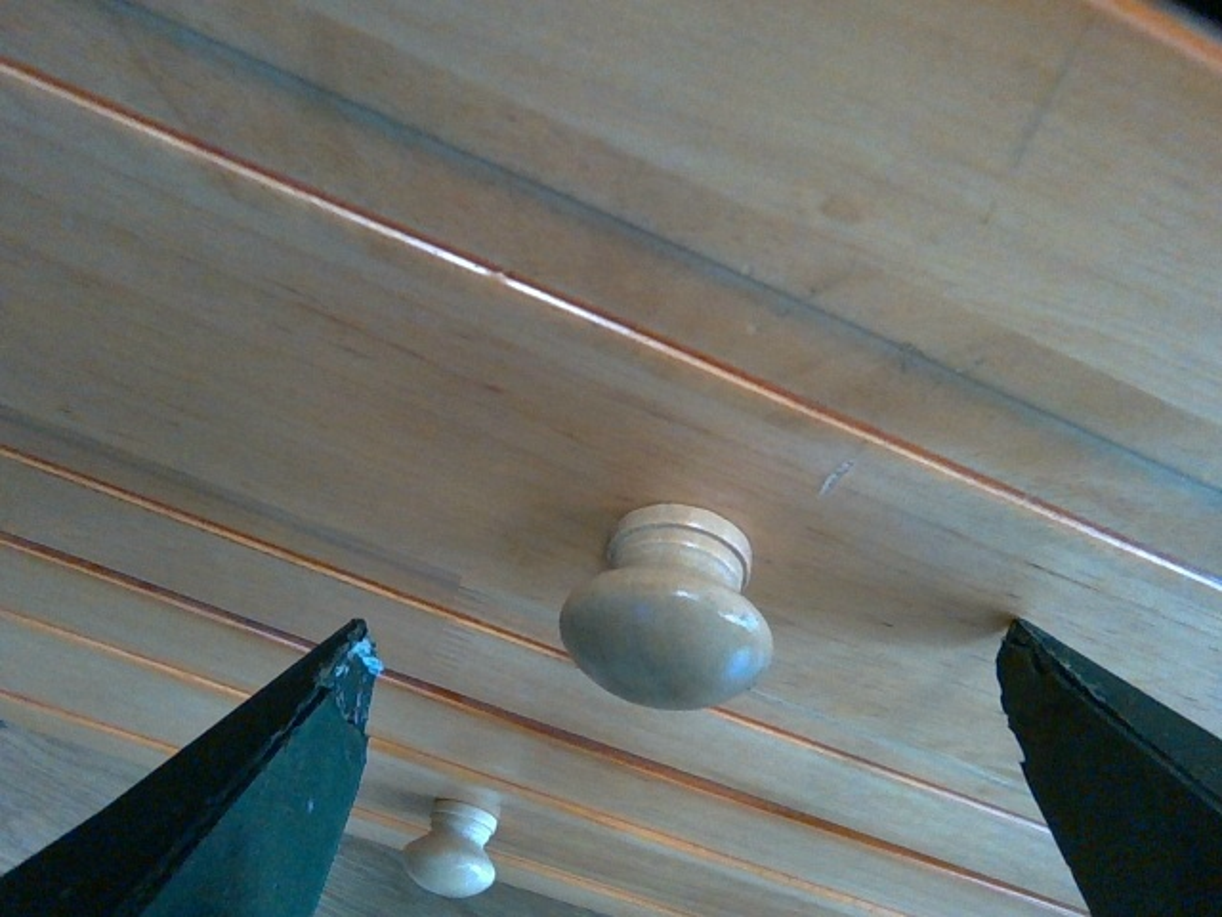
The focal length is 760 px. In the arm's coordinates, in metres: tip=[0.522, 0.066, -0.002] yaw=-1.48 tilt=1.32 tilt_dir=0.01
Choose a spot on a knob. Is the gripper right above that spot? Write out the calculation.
Knob: pixel (667, 618)
Spot straight below the gripper: (671, 638)
Offset right in the picture ~ -0.007 m
Offset up in the picture ~ -0.009 m (as if seen from straight overhead; perspective puts the point's pixel above the landing spot)
Picture right, in the arm's axes = (cos(yaw), sin(yaw)) = (cos(-1.48), sin(-1.48)) = (0.091, -0.996)
Picture up, in the arm's axes = (-sin(yaw), cos(yaw)) = (0.996, 0.091)
Move = offset right * picture right + offset up * picture up = -0.007 * (0.091, -0.996) + (-0.009) * (0.996, 0.091) = (-0.010, 0.006) m
New position = tip + move = (0.522, 0.066) + (-0.010, 0.006) = (0.512, 0.072) m
Distance to move = sqrt((-0.010)**2 + 0.006**2) = 0.012 m
Lined up (within 0.02 m)? 0.012 < 0.02, so yes
